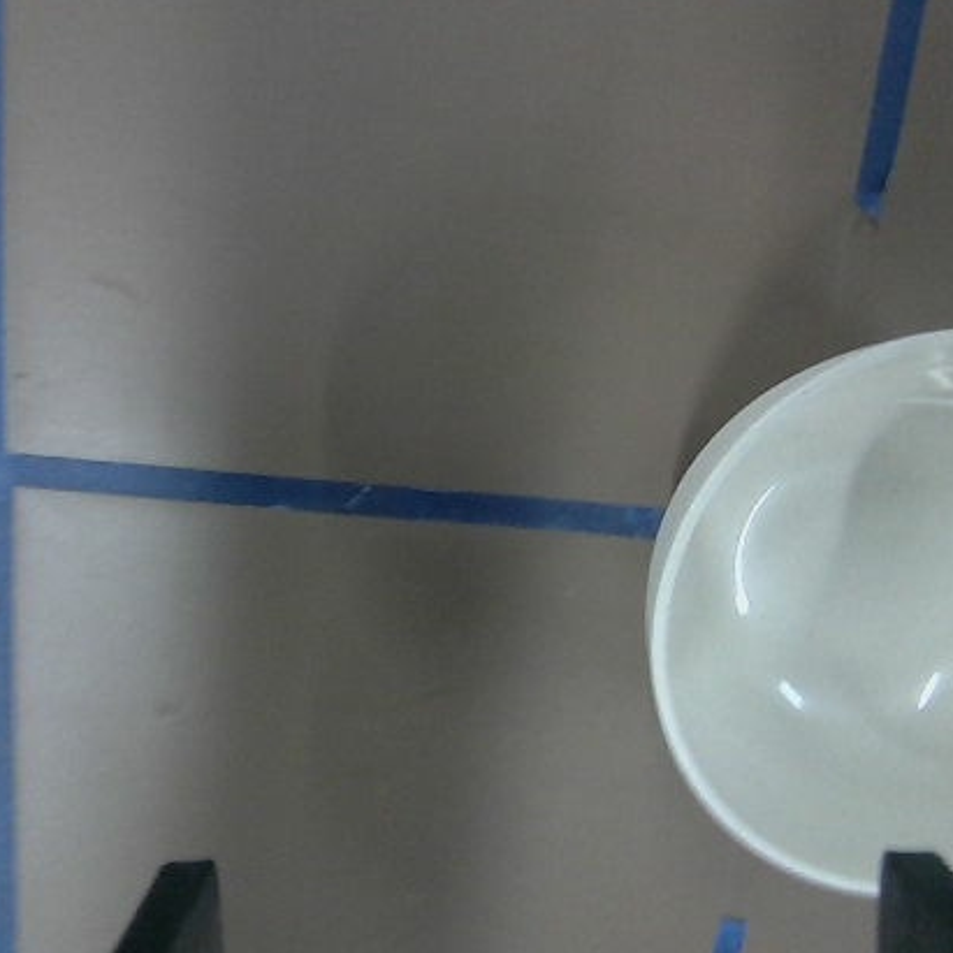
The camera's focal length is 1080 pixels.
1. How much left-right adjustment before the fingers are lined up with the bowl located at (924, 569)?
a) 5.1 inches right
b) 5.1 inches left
a
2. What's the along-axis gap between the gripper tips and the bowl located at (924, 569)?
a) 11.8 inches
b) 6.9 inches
b
